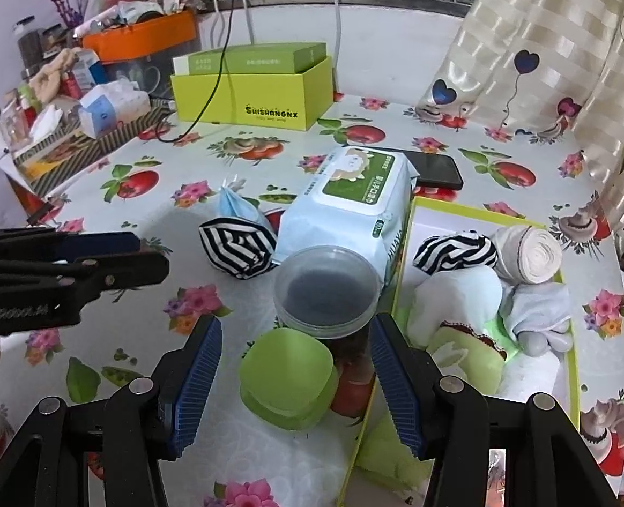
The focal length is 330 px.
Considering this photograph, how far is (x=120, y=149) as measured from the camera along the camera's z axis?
1.636 feet

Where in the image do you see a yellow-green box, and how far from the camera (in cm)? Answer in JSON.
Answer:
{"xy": [251, 96], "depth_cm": 48.7}

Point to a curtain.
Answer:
(588, 32)

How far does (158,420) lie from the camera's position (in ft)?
0.22

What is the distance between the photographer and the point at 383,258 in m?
0.25

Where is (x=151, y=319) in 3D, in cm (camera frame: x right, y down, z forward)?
(-14.0, 6.0, 26.3)

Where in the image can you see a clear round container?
(326, 295)

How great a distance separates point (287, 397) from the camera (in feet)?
0.53

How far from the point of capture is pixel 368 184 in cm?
27.9

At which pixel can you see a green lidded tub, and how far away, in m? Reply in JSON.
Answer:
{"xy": [288, 375], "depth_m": 0.169}

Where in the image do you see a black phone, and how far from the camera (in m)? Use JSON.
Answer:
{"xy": [438, 171], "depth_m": 0.398}

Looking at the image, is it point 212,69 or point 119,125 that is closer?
point 212,69

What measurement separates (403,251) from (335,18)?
50.5cm

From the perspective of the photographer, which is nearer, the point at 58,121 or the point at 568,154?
the point at 568,154

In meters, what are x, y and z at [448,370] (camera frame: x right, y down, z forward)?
(0.085, 0.073, 0.183)

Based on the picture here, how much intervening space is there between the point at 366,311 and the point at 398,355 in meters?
0.11

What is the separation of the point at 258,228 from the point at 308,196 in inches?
2.05

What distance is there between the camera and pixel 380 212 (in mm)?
259

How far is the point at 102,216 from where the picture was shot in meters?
0.37

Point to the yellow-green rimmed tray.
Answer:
(569, 362)

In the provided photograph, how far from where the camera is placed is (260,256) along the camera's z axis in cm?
28.4

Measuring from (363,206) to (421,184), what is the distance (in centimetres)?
16.5
